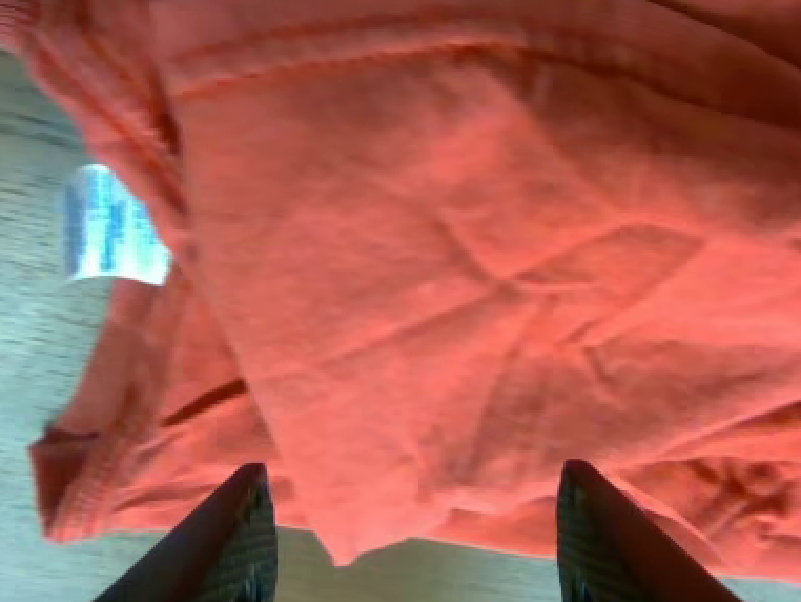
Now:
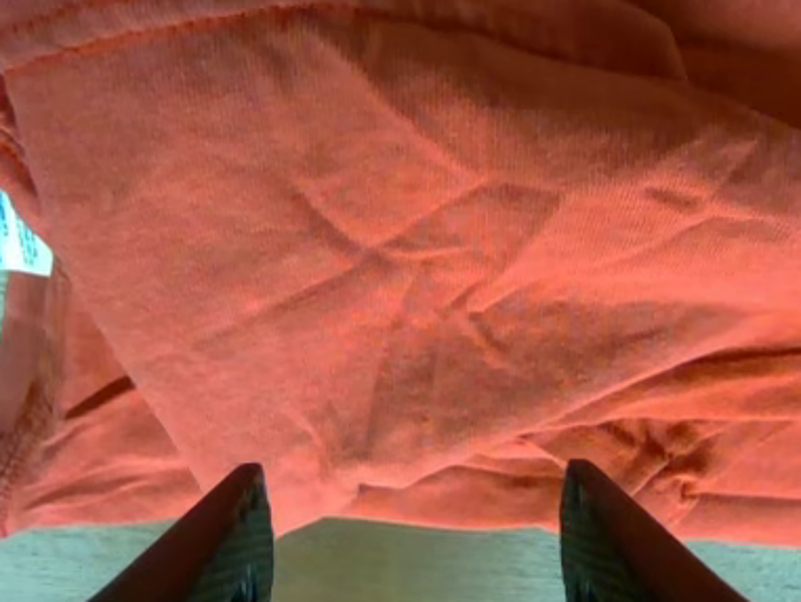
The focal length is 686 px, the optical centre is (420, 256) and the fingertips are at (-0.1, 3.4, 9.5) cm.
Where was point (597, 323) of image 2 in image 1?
[705, 363]
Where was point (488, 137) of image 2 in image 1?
[644, 181]
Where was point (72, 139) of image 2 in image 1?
[237, 162]
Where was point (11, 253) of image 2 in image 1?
[125, 261]
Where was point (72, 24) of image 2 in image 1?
[255, 52]
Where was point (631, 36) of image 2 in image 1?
[772, 87]
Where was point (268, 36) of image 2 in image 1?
[440, 73]
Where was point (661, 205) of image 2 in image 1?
out of view
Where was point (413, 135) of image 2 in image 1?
[568, 175]
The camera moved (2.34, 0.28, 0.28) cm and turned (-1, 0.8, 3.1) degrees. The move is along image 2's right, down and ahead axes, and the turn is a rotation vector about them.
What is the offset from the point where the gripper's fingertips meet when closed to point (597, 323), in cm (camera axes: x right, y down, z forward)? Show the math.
Match in image 1: (705, 363)
Lens distortion: small
With the camera's turn undone = (705, 363) rotated by (1, -0.8, -3.1) degrees = (698, 335)
Disparity in x = 698 - 597 = 101 px
Pixels from centre = 698 - 420 = 278 px
Depth = (focal length × move right - pixels from centre × move ahead) / disparity = (686 × 2.34 - 278 × 0.28) / 101 = (1605.24 - 77.84) / 101 = 1527.4 / 101 = 15.1 cm
Right of the camera = (x - centre x) × depth / focal length = (597 - 420) × 15.1 / 686 = 3.9 cm
Down from the camera = (y - centre y) × depth / focal length = (323 - 256) × 15.1 / 686 = 1.5 cm
From the fingertips = (right, down, depth) - fingertips = (3.9, 1.5, 15.1) - (-0.1, 3.4, 9.5) = (4.0, -1.9, 5.6) cm
Would closing now pinch that exact spot? no
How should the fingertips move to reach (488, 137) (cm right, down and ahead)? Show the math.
Match in image 1: (644, 181)
Lens distortion: small
With the camera's turn undone = (644, 181) rotated by (1, -0.8, -3.1) degrees = (629, 157)
Disparity in x = 629 - 488 = 141 px
Pixels from centre = 629 - 420 = 209 px
Depth = (focal length × move right - pixels from centre × move ahead) / disparity = (686 × 2.34 - 209 × 0.28) / 141 = (1605.24 - 58.52) / 141 = 1546.72 / 141 = 11.0 cm
Right of the camera = (x - centre x) × depth / focal length = (488 - 420) × 11.0 / 686 = 1.1 cm
Down from the camera = (y - centre y) × depth / focal length = (137 - 256) × 11.0 / 686 = -1.9 cm
From the fingertips = (right, down, depth) - fingertips = (1.1, -1.9, 11.0) - (-0.1, 3.4, 9.5) = (1.2, -5.3, 1.5) cm
Would closing now pinch that exact spot? no
